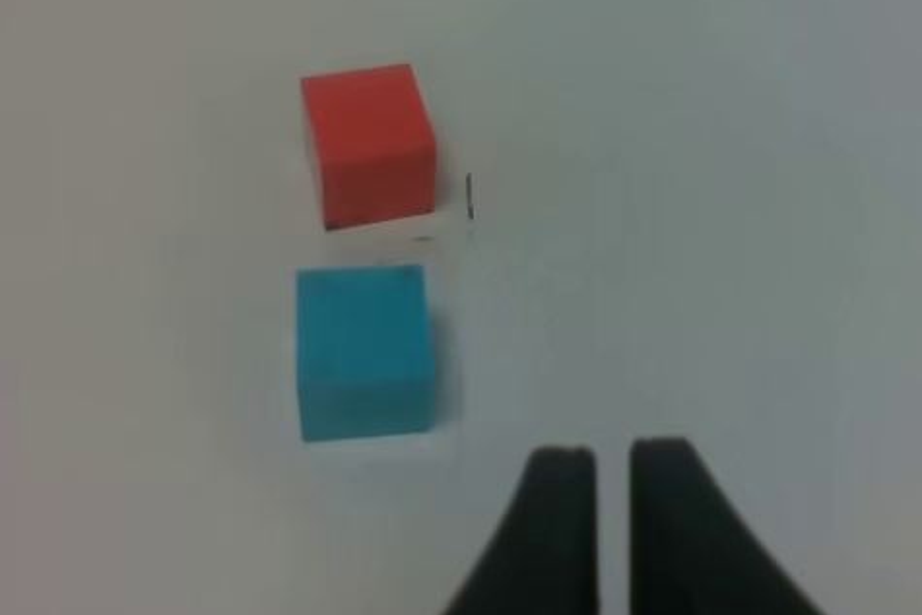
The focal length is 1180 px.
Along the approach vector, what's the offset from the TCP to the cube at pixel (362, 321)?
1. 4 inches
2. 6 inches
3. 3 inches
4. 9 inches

4

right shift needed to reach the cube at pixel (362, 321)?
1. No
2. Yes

1

